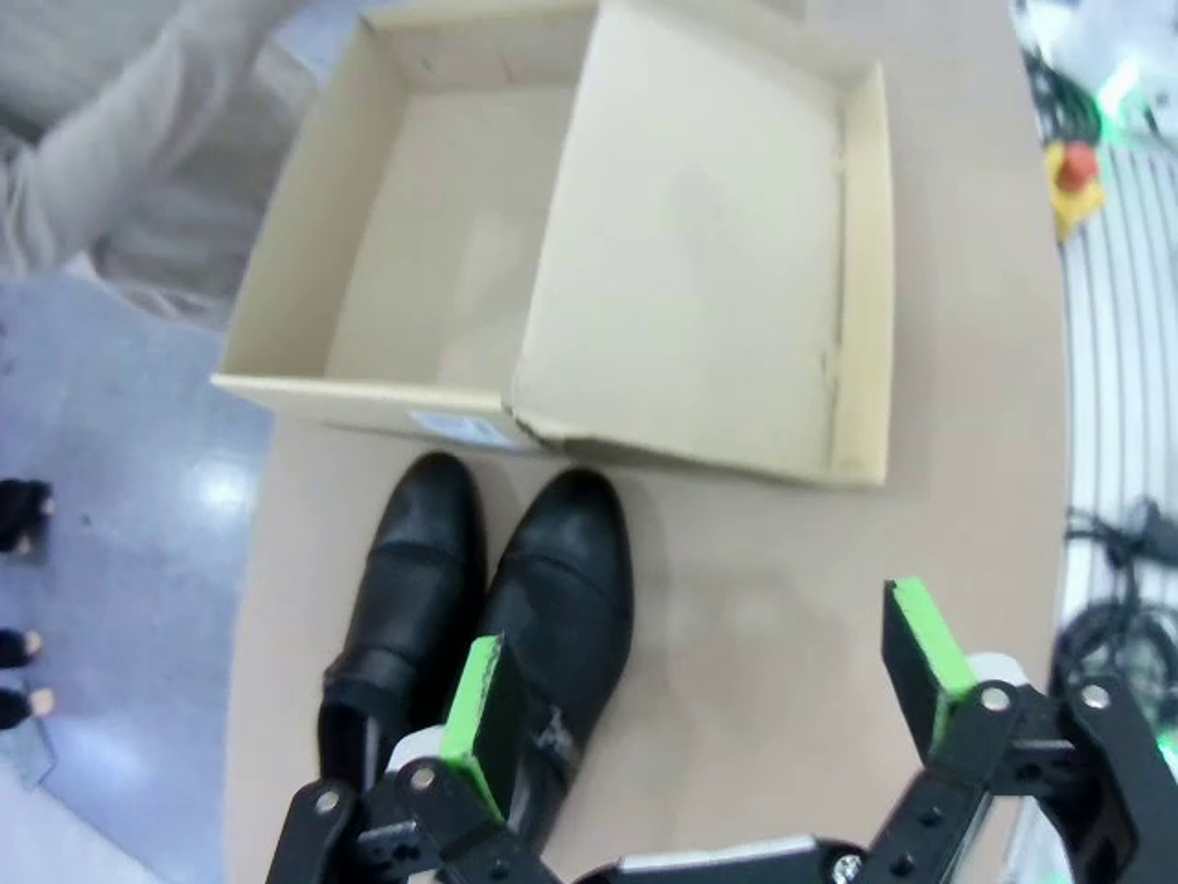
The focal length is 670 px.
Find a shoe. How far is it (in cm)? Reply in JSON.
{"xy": [562, 588], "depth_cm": 38.7}
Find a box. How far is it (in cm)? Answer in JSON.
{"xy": [565, 221], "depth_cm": 35.3}
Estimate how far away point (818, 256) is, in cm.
43.0
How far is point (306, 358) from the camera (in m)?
0.471
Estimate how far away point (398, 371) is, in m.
0.484
